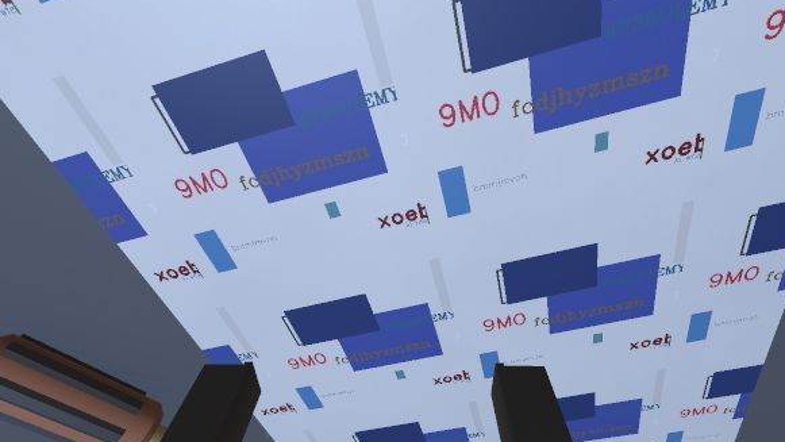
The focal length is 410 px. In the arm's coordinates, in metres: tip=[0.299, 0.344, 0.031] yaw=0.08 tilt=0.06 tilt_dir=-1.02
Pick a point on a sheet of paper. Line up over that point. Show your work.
Sheet of paper: at (441, 152)
Spot straight below the gripper: (378, 291)
Error right in the image ≈ 0.020 m
Error up in the image ≈ 0.048 m
Image right, in the arm's axes = (cos(yaw), sin(yaw)) = (cos(0.08), sin(0.08)) = (0.997, 0.080)
Image up, in the arm's axes = (-sin(yaw), cos(yaw)) = (-0.080, 0.997)
Move = error right × image right + error up × image up = 0.020 × (0.997, 0.080) + 0.048 × (-0.080, 0.997) = (0.016, 0.049) m
New position = tip + move = (0.299, 0.344) + (0.016, 0.049) = (0.315, 0.393) m
Length of the move = √(0.016² + 0.049²) = 0.052 m
Lined up to begin with (within 0.02 m)? 0.052 ≥ 0.02, so no
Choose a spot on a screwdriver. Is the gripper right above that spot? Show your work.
Screwdriver: at (64, 399)
Spot straight below the gripper: (378, 291)
Error right in the image ≈ -0.111 m
Error up in the image ≈ -0.031 m
Image right, in the arm's axes = (cos(yaw), sin(yaw)) = (cos(0.08), sin(0.08)) = (0.997, 0.080)
Image up, in the arm's axes = (-sin(yaw), cos(yaw)) = (-0.080, 0.997)
Move = error right × image right + error up × image up = -0.111 × (0.997, 0.080) + (-0.031) × (-0.080, 0.997) = (-0.108, -0.040) m
New position = tip + move = (0.299, 0.344) + (-0.108, -0.040) = (0.191, 0.304) m
Length of the move = √((-0.108)² + (-0.040)²) = 0.115 m
Lined up (within 0.02 m)? 0.115 ≥ 0.02, so no
